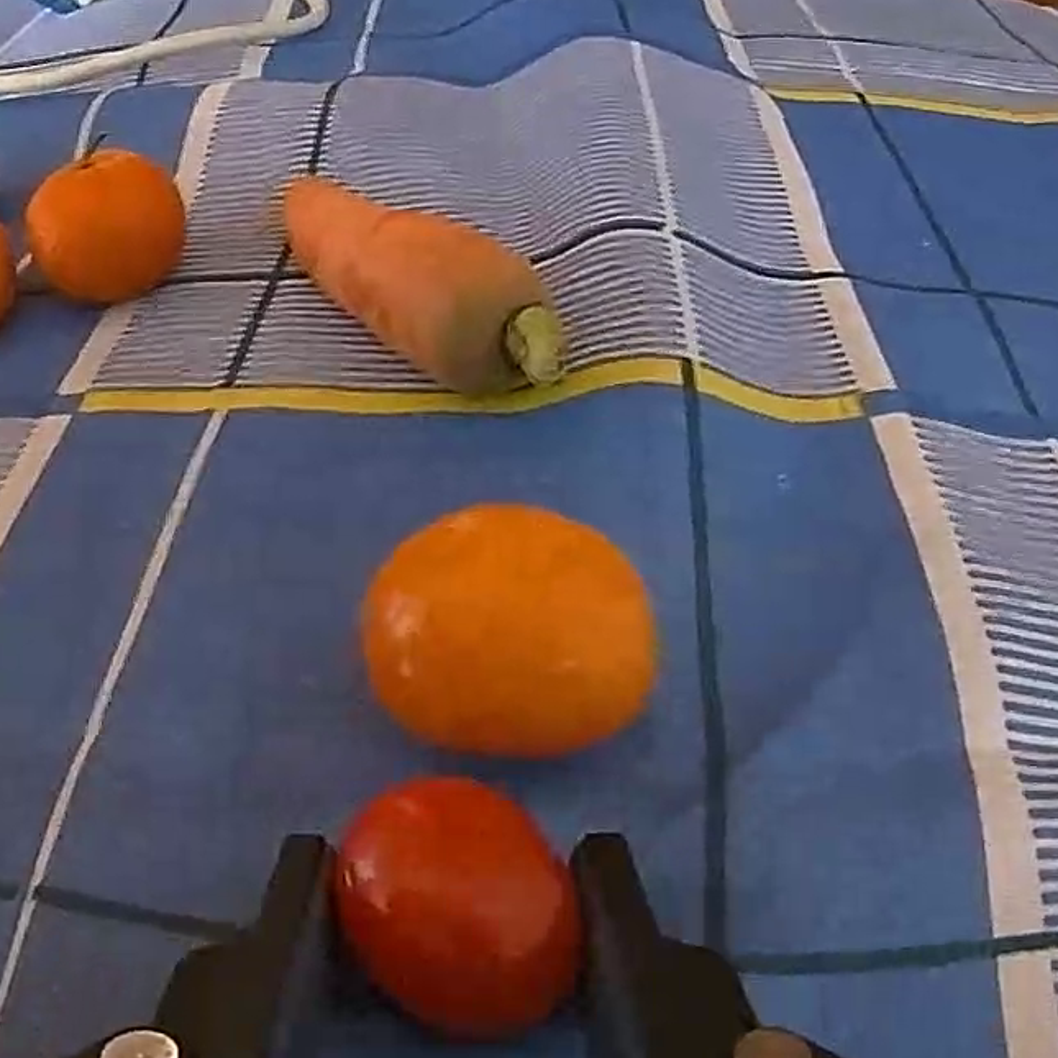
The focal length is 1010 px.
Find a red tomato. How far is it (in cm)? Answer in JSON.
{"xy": [461, 907], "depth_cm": 10.0}
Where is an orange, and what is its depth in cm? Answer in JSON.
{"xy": [507, 629], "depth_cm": 12.4}
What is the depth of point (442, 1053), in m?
0.11
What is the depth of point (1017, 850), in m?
0.12
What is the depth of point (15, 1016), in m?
0.12
